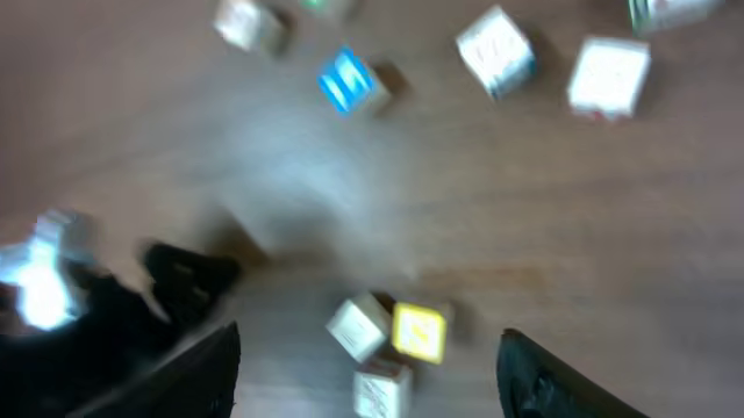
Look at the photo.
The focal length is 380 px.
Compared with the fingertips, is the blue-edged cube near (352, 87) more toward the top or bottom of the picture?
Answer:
Top.
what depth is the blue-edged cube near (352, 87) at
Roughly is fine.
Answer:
25 cm.
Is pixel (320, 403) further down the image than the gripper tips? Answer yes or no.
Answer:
Yes.
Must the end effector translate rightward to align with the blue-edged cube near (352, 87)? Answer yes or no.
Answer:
No.
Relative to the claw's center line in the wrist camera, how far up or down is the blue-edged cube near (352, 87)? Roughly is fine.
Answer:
4 cm up.
